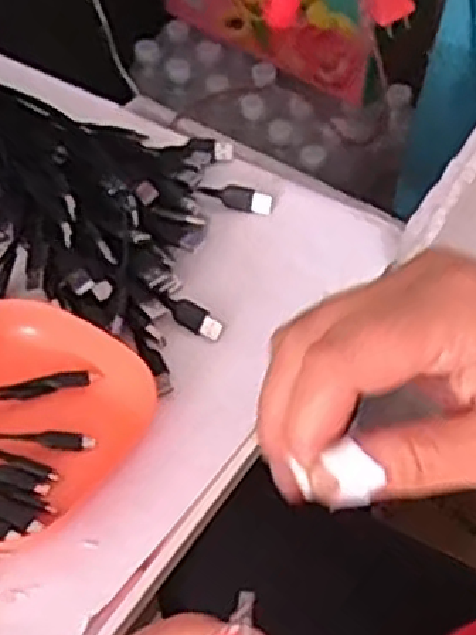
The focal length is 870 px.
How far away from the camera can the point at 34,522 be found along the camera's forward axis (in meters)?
0.447

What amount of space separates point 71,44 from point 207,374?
63.7 cm

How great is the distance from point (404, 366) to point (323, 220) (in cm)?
37.1

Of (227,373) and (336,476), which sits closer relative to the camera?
(336,476)

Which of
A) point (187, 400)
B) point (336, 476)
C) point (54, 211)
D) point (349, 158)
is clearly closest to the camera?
point (336, 476)

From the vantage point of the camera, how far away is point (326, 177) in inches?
42.96

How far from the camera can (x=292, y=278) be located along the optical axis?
0.560 meters

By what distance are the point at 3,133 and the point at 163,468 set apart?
0.270m

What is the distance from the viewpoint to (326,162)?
1.088m

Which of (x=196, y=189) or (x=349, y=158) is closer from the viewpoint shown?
(x=196, y=189)

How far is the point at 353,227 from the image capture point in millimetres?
589

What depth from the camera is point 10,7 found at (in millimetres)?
976

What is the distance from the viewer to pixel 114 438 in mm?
490

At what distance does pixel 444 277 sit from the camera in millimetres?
242

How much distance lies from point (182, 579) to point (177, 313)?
16.2 cm

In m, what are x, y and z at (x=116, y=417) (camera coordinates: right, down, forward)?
(-0.068, 0.057, 0.496)

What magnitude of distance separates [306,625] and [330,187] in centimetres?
66.1

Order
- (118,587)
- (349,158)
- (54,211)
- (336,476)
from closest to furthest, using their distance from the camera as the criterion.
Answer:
(336,476), (118,587), (54,211), (349,158)

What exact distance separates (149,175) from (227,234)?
64mm

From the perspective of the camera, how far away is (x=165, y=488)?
0.470 metres

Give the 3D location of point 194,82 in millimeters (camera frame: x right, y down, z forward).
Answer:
(-51, -293, 1163)

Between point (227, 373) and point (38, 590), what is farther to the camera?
point (227, 373)

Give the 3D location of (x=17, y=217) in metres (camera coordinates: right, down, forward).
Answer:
(-0.137, -0.061, 0.582)
